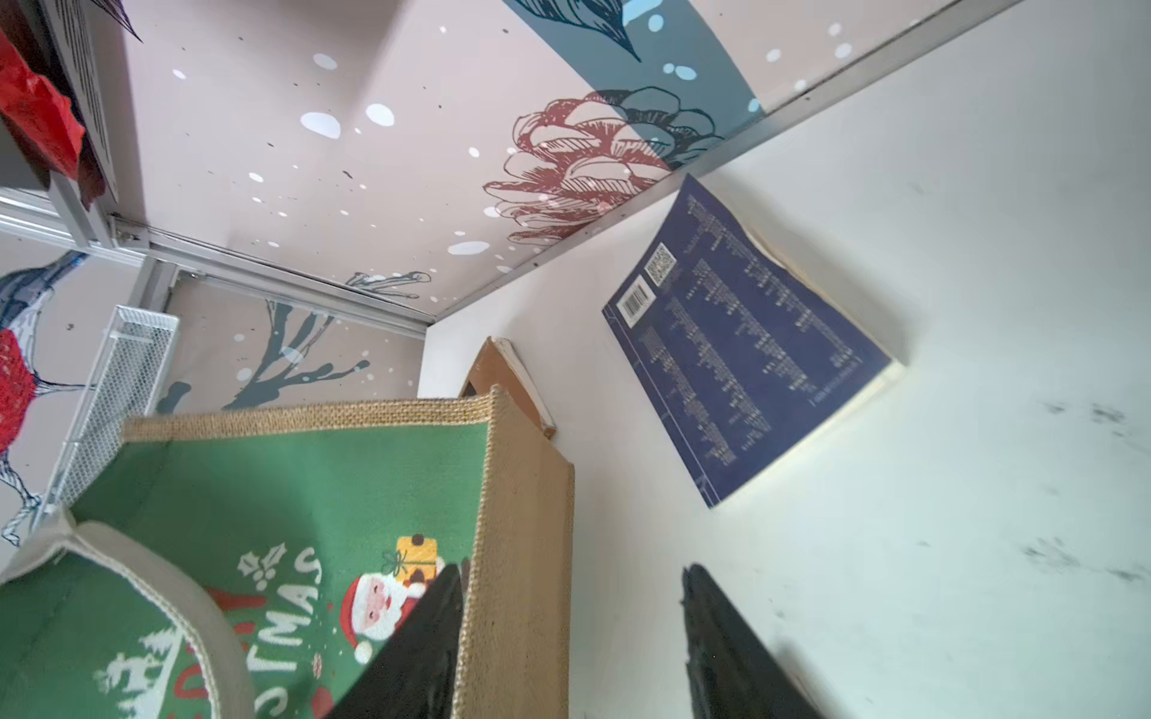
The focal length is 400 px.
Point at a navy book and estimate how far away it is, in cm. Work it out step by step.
Pixel: (749, 360)
Edge pixels: (661, 418), (791, 274)
Apparent size = sqrt((791 - 661)^2 + (418 - 274)^2) = 194 px
Actual size: about 12.5 cm
Depth = focal length * actual size / apparent size = 400 * 12.5 / 194 = 25.8 cm
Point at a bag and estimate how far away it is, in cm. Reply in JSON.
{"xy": [309, 510], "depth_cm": 21.6}
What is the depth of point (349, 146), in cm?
39.2
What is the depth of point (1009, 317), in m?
0.18
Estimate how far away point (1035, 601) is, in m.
0.16
